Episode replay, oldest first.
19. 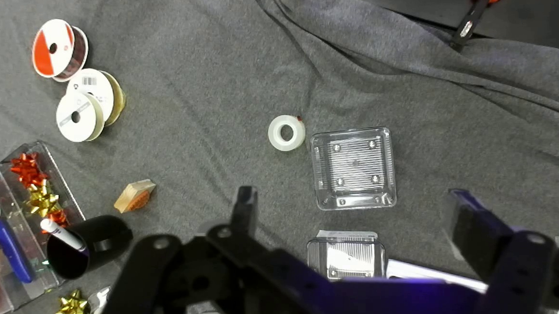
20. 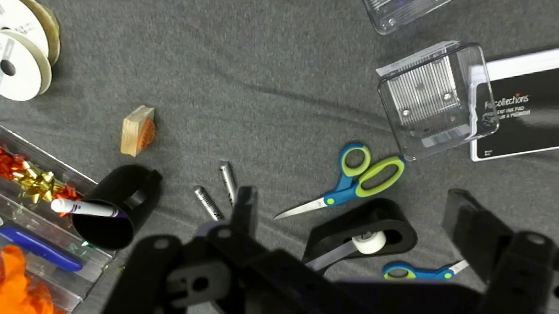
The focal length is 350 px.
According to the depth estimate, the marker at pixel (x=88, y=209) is 16.8 in from the camera.
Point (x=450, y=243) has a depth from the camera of 20.9 in.
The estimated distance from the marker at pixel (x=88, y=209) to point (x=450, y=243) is 20.0 in.
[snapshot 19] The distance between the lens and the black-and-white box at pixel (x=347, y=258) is 20.6 in.
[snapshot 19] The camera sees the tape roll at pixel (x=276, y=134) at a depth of 20.8 in.
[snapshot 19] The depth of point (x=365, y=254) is 20.3 in.
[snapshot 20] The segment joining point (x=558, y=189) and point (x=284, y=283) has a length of 21.2 in.
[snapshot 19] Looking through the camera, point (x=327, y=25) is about 19.9 in away.
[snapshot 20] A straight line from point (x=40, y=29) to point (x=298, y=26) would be 12.1 in long.
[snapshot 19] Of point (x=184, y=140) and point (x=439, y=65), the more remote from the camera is point (x=184, y=140).
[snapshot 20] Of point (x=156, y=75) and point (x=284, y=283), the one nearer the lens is point (x=284, y=283).
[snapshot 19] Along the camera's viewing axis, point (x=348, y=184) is 20.0 in out.
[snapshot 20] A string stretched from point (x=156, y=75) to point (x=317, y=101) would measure 8.3 in.
